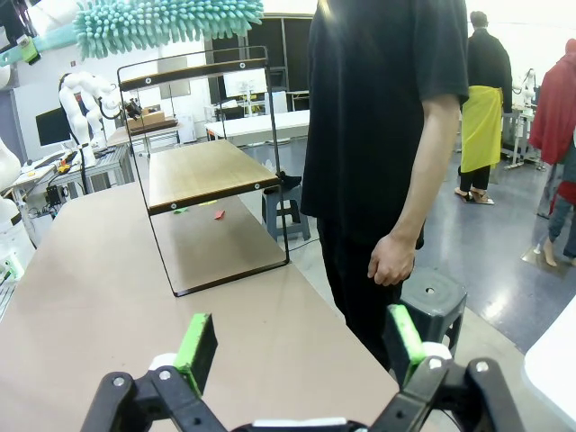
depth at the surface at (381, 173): 56.8 centimeters.
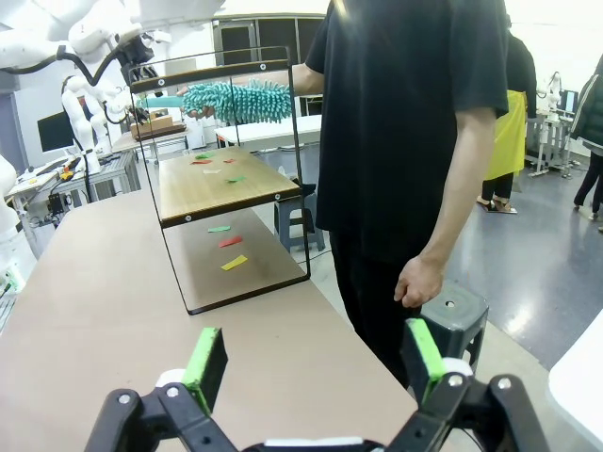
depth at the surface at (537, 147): 419.1 centimeters.
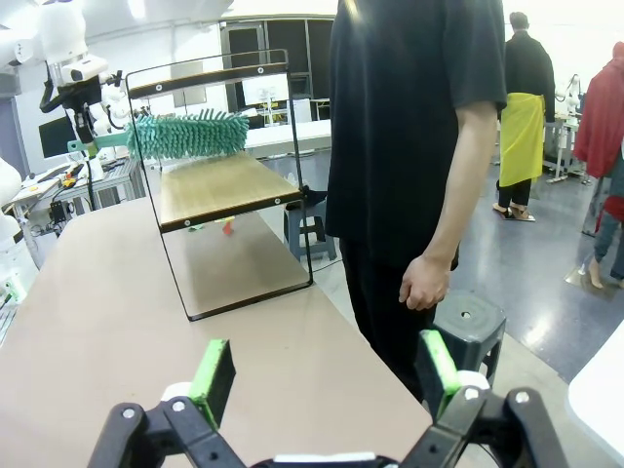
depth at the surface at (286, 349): 44.8 centimeters.
